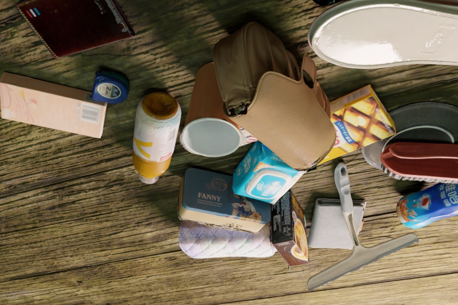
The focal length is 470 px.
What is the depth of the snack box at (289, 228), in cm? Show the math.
Opposite edges: (288, 191), (296, 265)
Real size ≈ 14.6 cm
Size in the image = √((296 − 288)² + (265 − 191)²) = 74 px
Depth = focal length × real size ÷ size in the image = 470 × 14.6 ÷ 74 = 92.7 cm
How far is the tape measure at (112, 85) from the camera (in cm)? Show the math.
Opposite edges: (92, 87), (129, 87)
Real size ≈ 5.4 cm
Size in the image = 129 − 92 = 37 px
Depth = focal length × real size ÷ size in the image = 470 × 5.4 ÷ 37 = 68.6 cm
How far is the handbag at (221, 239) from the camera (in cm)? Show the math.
Opposite edges: (177, 239), (271, 243)
Real size ≈ 19.4 cm
Size in the image = √((271 − 177)² + (243 − 239)²) = 94 px
Depth = focal length × real size ÷ size in the image = 470 × 19.4 ÷ 94 = 97.0 cm
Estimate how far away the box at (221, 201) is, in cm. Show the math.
Opposite edges: (179, 192), (270, 210)
Real size ≈ 17.2 cm
Size in the image = √((270 − 179)² + (210 − 192)²) = 93 px
Depth = focal length × real size ÷ size in the image = 470 × 17.2 ÷ 93 = 86.9 cm
